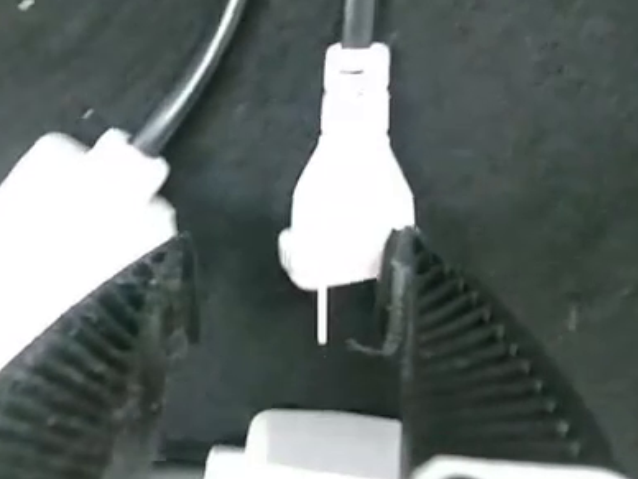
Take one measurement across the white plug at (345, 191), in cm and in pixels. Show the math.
Physical span ≈ 2.0 cm
Opposite edges: (299, 180), (412, 209)
Span in pixels = √((412 - 299)² + (209 - 180)²) = 117 px
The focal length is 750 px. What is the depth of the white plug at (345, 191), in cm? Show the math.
Depth = focal length · physical span / span in pixels = 750 · 2.0 / 117 = 12.8 cm
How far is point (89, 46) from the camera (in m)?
0.117
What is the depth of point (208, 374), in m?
0.144
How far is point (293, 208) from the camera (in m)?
0.129
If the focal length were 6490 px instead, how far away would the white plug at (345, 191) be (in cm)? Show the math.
Depth = focal length · physical span / span in pixels = 6490 · 2.0 / 117 = 110.9 cm
